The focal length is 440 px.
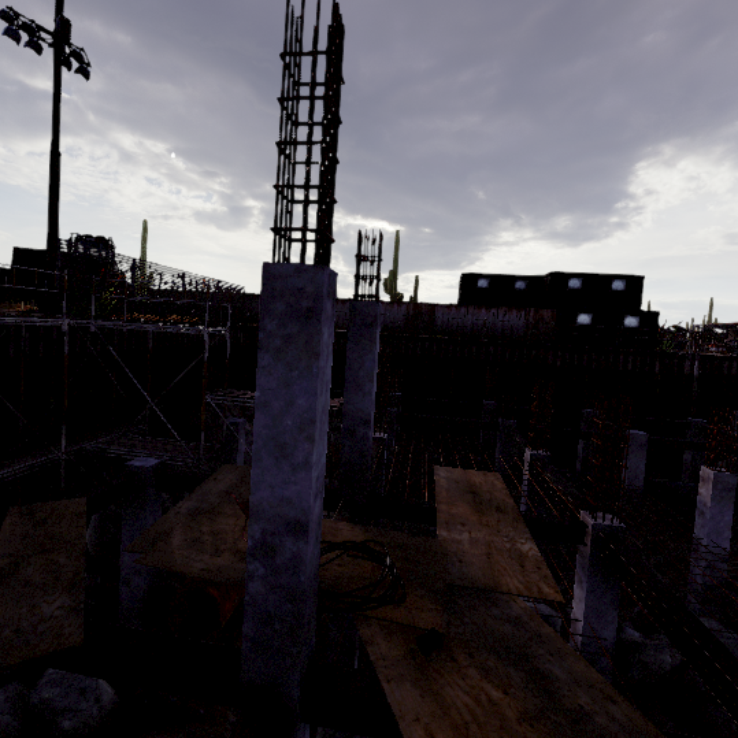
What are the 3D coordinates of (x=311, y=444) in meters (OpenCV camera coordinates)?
(-0.55, 0.70, 4.13)

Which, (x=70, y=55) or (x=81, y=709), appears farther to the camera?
(x=70, y=55)

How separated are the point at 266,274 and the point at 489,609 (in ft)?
16.9

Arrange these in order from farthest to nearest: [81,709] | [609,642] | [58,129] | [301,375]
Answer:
[58,129] > [609,642] > [81,709] > [301,375]

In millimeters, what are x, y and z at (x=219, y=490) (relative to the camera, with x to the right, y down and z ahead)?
(-3133, 2531, 9130)

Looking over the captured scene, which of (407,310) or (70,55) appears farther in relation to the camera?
(407,310)

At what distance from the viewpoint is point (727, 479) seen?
13144 mm

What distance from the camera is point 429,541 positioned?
757 centimetres

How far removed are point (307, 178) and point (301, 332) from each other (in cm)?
143

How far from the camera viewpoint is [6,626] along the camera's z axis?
4831 mm

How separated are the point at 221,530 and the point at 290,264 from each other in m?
5.23

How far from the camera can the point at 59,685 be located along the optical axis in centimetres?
768

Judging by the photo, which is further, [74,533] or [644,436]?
[644,436]

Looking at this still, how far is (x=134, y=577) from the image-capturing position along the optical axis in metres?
10.1

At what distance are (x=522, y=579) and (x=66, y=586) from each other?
20.6ft

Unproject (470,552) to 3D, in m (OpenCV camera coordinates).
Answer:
(1.64, 2.99, 7.41)

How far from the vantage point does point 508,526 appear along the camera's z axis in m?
8.54

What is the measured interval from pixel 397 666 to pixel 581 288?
31.9 m

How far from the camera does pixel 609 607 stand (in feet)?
29.1

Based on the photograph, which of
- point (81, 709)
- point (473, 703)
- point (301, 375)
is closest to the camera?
point (301, 375)

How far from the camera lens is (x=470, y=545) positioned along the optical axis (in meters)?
7.65

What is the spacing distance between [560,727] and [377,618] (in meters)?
2.08

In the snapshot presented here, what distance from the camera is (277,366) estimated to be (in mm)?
4107
